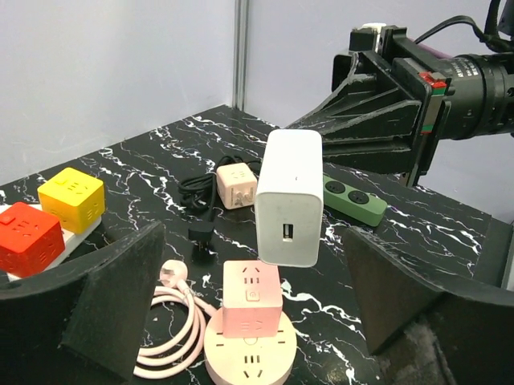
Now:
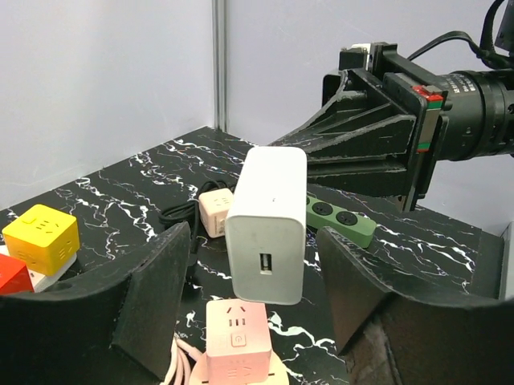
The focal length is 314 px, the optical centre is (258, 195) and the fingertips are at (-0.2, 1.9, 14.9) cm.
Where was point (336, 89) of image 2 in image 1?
[347, 72]
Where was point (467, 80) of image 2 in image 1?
[470, 64]
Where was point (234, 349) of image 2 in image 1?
[248, 303]
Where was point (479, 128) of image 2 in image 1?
[479, 110]
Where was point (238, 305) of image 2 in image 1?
[253, 266]
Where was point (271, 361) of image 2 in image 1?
[280, 318]
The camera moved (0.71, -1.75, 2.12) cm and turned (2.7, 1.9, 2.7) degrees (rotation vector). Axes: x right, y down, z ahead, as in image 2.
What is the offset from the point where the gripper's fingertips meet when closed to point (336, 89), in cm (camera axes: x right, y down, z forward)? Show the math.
Same point in image 1: (347, 72)
Lens distortion: too large to triangulate
Depth ≈ 28.0 cm
Right of the camera = (x − centre x) × depth / focal length = (336 − 258) × 28.0 / 314 = 7.0 cm
Down from the camera = (y − centre y) × depth / focal length = (89 − 195) × 28.0 / 314 = -9.5 cm
From the fingertips = (right, down, depth) − fingertips = (7.0, -9.5, 28.0) − (-0.2, 1.9, 14.9) = (7.2, -11.4, 13.1) cm
Between the fingers? no
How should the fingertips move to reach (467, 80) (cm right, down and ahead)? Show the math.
Same point in image 1: (470, 64)
Lens distortion: too large to triangulate
Depth ≈ 19.0 cm
Right of the camera ≈ 12.8 cm
Down from the camera ≈ -7.1 cm
From the fingertips = (right, down, depth) − fingertips = (12.8, -7.1, 19.0) − (-0.2, 1.9, 14.9) = (13.0, -9.0, 4.1) cm
Between the fingers? no
